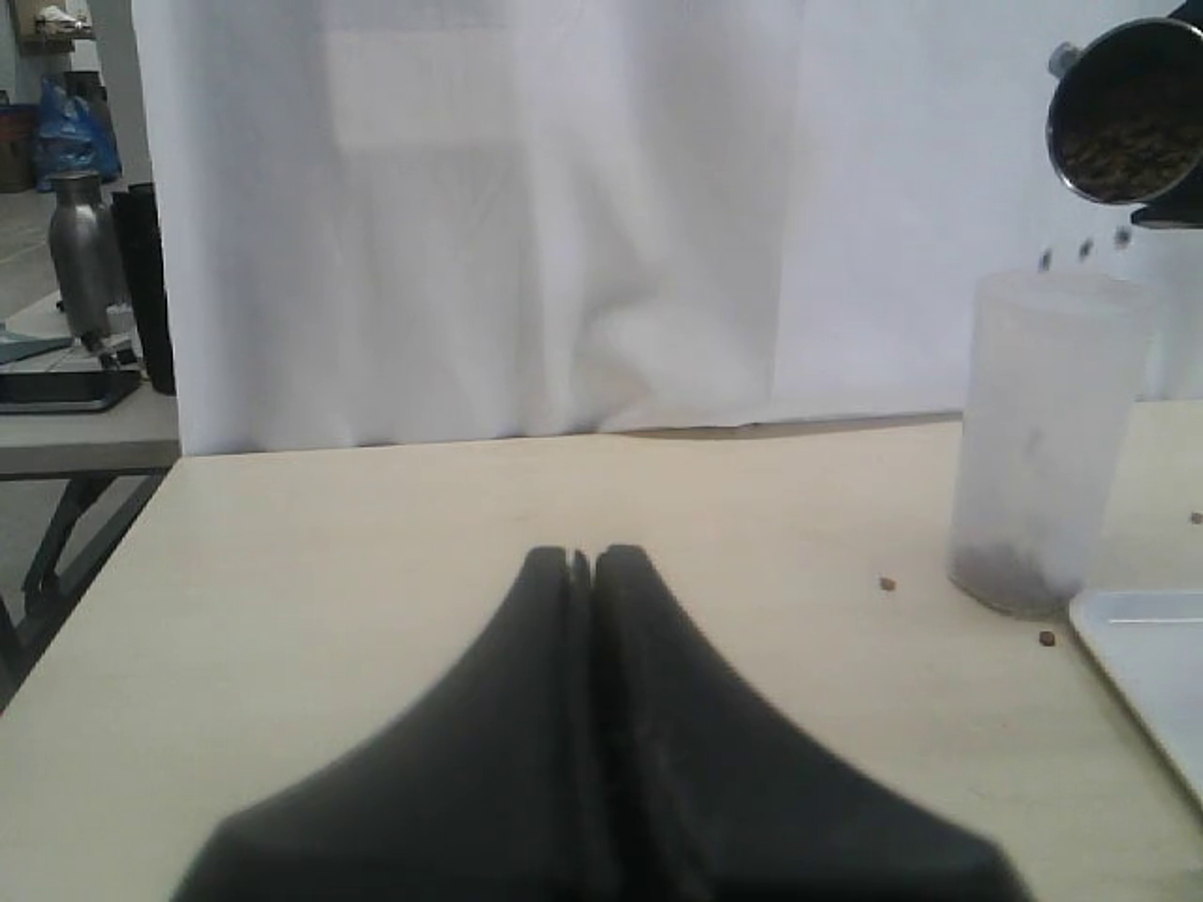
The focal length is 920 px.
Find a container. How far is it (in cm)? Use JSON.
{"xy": [1062, 339], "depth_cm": 44.4}
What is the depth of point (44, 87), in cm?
610.6
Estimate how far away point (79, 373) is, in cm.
90.5
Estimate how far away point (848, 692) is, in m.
0.449
